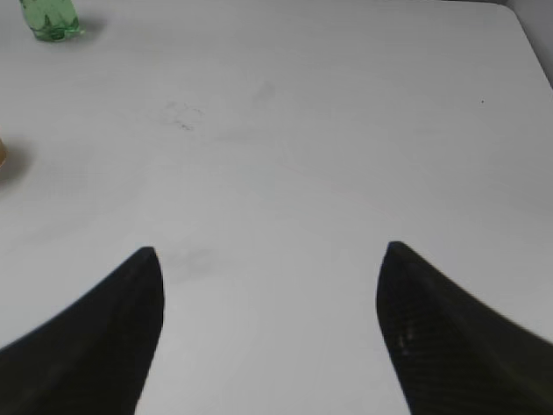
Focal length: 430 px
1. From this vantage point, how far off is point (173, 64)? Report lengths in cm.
Estimated at 51cm.
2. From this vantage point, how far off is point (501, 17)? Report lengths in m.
Roughly 0.57m.
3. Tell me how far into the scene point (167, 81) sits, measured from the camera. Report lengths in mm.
497mm or so.
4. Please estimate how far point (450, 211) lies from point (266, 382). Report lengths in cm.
I'd say 22cm.
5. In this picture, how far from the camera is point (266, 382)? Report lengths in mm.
Estimated at 310mm.
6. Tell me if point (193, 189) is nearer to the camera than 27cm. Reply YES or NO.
NO.
